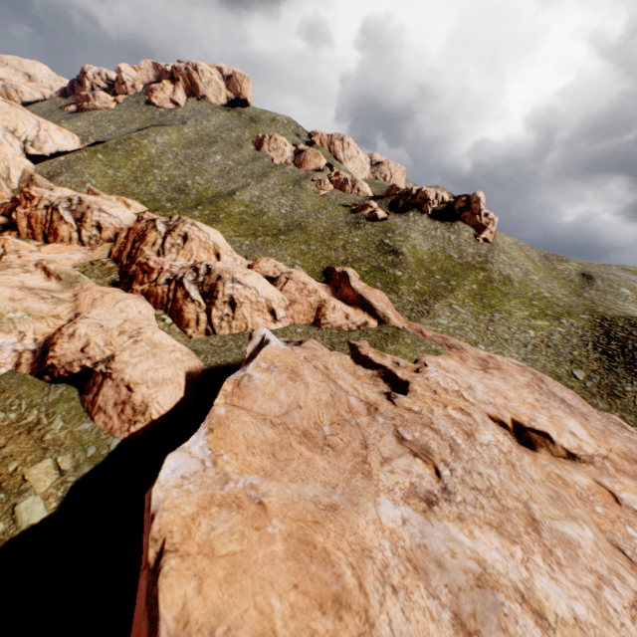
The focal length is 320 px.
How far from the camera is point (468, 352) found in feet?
117

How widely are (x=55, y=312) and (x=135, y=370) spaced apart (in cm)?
1430

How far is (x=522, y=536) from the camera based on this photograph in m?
15.4

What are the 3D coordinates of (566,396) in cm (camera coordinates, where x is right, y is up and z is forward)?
(2384, -750, 3058)

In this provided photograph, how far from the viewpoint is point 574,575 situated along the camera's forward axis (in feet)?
48.2

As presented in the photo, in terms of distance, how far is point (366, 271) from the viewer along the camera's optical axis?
53.2m

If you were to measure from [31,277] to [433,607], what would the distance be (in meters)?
49.2

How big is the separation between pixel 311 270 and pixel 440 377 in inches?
1216

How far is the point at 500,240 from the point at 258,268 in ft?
181

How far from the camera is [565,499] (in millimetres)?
19406

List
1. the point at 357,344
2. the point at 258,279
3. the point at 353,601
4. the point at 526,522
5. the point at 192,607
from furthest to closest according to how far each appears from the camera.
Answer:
1. the point at 258,279
2. the point at 357,344
3. the point at 526,522
4. the point at 353,601
5. the point at 192,607

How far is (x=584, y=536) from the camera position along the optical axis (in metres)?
16.9

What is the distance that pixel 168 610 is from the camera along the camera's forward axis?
890cm

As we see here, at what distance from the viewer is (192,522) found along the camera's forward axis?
39.0ft

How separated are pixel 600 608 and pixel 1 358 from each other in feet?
140

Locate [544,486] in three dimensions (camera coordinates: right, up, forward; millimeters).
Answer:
(14163, -10490, 19922)

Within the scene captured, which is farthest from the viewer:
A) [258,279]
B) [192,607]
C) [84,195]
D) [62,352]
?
[84,195]

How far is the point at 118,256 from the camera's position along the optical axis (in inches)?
1843

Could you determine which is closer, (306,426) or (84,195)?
(306,426)

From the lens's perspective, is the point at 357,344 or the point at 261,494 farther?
the point at 357,344

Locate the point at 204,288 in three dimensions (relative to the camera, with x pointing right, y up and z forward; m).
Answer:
(-13.26, 3.53, 37.06)

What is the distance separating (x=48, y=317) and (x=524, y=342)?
53.0 meters

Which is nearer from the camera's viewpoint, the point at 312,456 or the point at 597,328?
the point at 312,456
